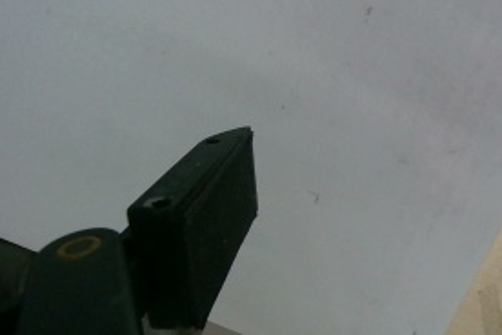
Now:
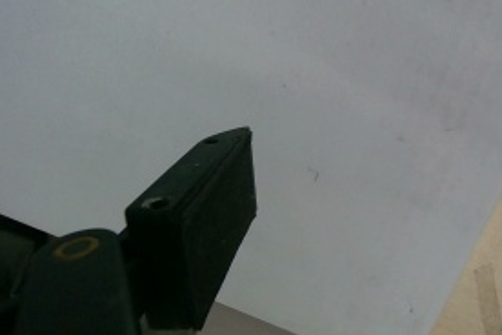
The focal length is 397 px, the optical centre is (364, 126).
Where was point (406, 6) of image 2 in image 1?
[409, 25]
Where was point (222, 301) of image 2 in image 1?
[223, 323]
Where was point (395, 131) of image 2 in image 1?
[398, 153]
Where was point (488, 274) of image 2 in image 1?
[493, 294]
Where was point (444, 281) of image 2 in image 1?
[448, 304]
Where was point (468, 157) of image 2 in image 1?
[473, 179]
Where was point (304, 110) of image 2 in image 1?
[304, 131]
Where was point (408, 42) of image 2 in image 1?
[411, 62]
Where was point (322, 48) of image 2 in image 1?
[323, 68]
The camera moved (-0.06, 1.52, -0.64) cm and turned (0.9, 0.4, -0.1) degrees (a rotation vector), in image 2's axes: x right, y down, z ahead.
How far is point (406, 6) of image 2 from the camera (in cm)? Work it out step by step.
In image 1: (409, 25)
Lens distortion: small
Corrected for the turn = (409, 25) rotated by (-0.9, -0.4, 0.1) degrees = (406, 32)
Disparity in y = 32 - 6 = 26 px
Pixels from centre = 32 - 126 = -94 px
Depth = (focal length · move down - pixels from centre · move ahead) / disparity = (397 · 1.52 - (-94) · (-0.64)) / 26 = (603.44 - 60.16) / 26 = 543.28 / 26 = 20.9 cm
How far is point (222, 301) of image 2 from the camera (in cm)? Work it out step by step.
In image 1: (223, 323)
Lens distortion: small
Corrected for the turn = (223, 323) rotated by (-0.9, -0.4, 0.1) degrees = (218, 331)
Disparity in y = 331 - 301 = 30 px
Pixels from centre = 331 - 126 = 205 px
Depth = (focal length · move down - pixels from centre · move ahead) / disparity = (397 · 1.52 - 205 · (-0.64)) / 30 = (603.44 - (-131.2)) / 30 = 734.64 / 30 = 24.5 cm
